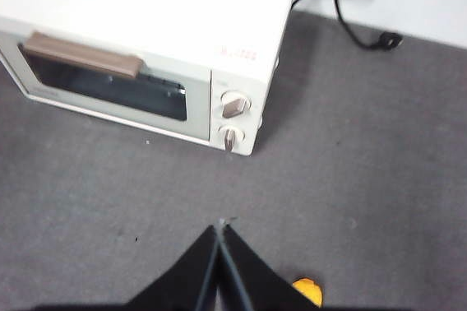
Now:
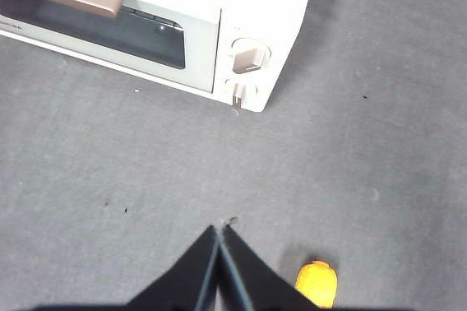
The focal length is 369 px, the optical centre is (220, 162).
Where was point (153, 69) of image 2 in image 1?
[161, 123]
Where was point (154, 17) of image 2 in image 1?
[163, 81]
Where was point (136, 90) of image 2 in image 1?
[147, 142]
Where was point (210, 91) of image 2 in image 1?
[207, 139]
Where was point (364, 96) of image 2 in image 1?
[337, 143]
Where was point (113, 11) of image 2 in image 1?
[133, 75]
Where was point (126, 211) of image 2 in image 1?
[136, 239]
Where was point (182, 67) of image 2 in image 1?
[185, 119]
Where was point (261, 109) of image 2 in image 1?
[249, 153]
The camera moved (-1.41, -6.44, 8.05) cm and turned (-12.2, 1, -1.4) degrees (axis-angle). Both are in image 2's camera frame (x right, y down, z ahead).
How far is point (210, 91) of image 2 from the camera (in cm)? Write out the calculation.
Match in image 1: (207, 139)
Lens distortion: small
Corrected for the turn = (207, 139) rotated by (12.2, -1, 1.4) degrees = (201, 57)
Parallax in y = 57 - 91 = -34 px
Pixels from centre = 57 - 162 = -105 px
Depth = (focal length * move down - pixels from centre * move ahead) / parallax = (369 * (-6.44) - (-105) * 8.05) / (-34) = (-2376.36 - (-845.25)) / (-34) = -1531.11 / (-34) = 45.0 cm
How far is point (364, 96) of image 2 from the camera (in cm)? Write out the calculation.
Match in image 1: (337, 143)
Lens distortion: small
Corrected for the turn = (337, 143) rotated by (12.2, -1, 1.4) degrees = (335, 65)
Parallax in y = 65 - 96 = -31 px
Pixels from centre = 65 - 162 = -97 px
Depth = (focal length * move down - pixels from centre * move ahead) / parallax = (369 * (-6.44) - (-97) * 8.05) / (-31) = (-2376.36 - (-780.85)) / (-31) = -1595.51 / (-31) = 51.5 cm
